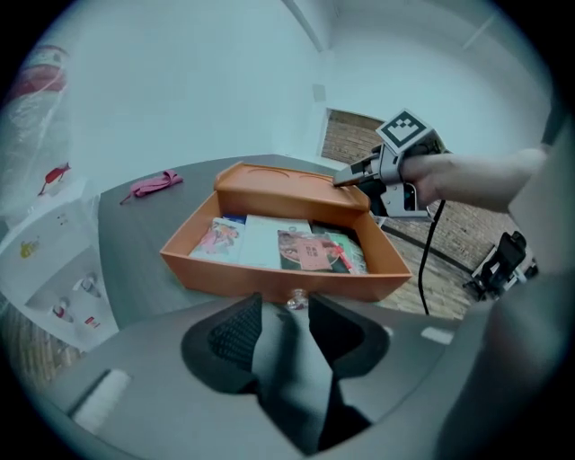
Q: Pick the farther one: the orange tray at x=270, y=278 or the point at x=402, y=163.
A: the point at x=402, y=163
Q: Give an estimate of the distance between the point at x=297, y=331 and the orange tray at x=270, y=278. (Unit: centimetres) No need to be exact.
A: ~6 cm
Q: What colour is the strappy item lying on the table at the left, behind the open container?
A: It is pink.
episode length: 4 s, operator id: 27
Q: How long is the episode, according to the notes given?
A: The episode is 4 seconds long.
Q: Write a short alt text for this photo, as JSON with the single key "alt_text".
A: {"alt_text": "A wide-angle view over a gripper's dark fingers of an open container on a grey table, with a person's arm holding another device on the right."}
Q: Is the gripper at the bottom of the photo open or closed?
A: The gripper is open, with a gap between its two dark fingers.
